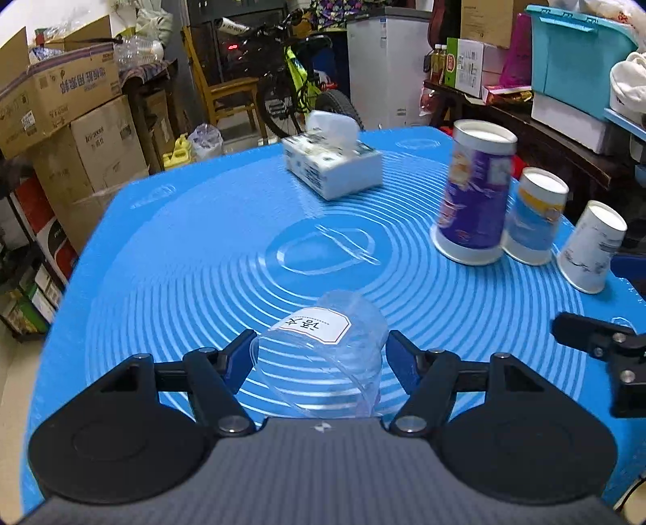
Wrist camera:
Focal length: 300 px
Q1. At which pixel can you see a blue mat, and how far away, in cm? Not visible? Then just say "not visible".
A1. (202,251), 32 cm

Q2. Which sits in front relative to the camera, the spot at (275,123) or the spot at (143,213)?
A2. The spot at (143,213).

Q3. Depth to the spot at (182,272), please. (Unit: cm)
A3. 30 cm.

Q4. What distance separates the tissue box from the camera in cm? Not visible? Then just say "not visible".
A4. 35 cm.

